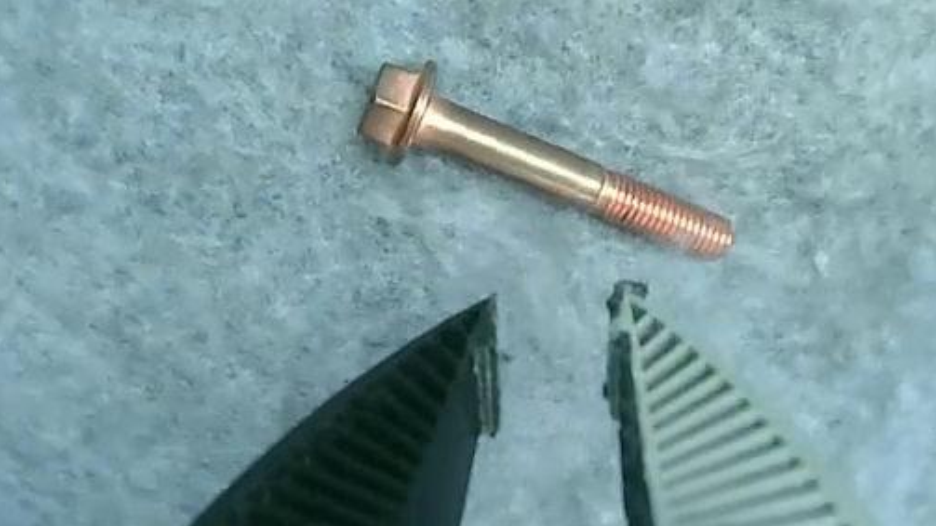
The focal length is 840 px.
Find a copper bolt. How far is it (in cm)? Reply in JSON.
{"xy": [408, 116], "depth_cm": 14.7}
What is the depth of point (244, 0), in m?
0.152
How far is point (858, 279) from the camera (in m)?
0.177
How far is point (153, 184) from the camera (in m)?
0.164
